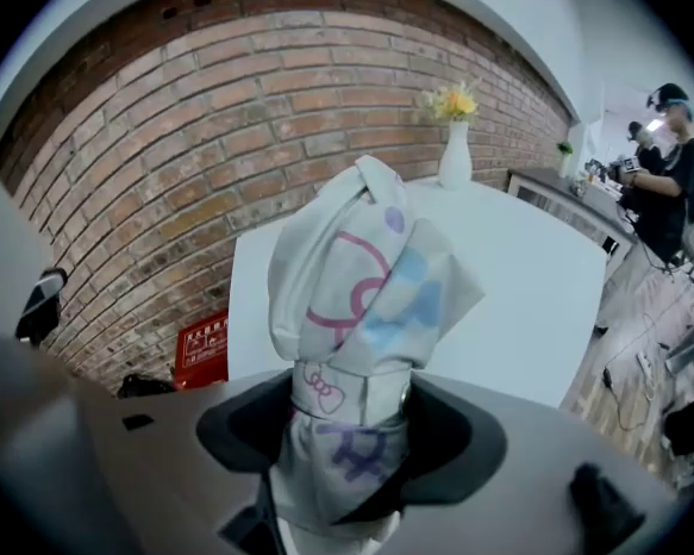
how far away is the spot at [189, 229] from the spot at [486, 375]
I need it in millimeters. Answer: 637
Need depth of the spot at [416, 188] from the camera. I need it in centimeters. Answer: 50.7
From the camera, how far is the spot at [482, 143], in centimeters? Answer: 59.2
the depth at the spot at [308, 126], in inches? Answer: 14.5
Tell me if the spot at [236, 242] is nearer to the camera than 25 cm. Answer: no
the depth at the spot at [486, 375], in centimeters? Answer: 13.5
